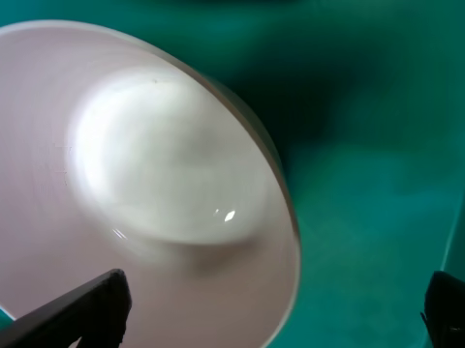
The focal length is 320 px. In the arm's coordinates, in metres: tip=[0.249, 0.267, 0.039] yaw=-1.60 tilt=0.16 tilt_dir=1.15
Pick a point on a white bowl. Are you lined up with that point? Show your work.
White bowl: at (120, 158)
Going straight down, the gripper lands at: (277, 277)
Error right in the picture ≈ -0.070 m
Error up in the picture ≈ 0.027 m
Picture right, in the arm's axes = (cos(yaw), sin(yaw)) = (cos(-1.60), sin(-1.60)) = (-0.029, -1.000)
Picture up, in the arm's axes = (-sin(yaw), cos(yaw)) = (1.000, -0.029)
Move = error right × picture right + error up × picture up = -0.070 × (-0.029, -1.000) + 0.027 × (1.000, -0.029) = (0.029, 0.069) m
New position = tip + move = (0.249, 0.267) + (0.029, 0.069) = (0.278, 0.336) m
Length of the move = √(0.029² + 0.069²) = 0.075 m
Lined up (within 0.02 m)? 0.075 ≥ 0.02, so no
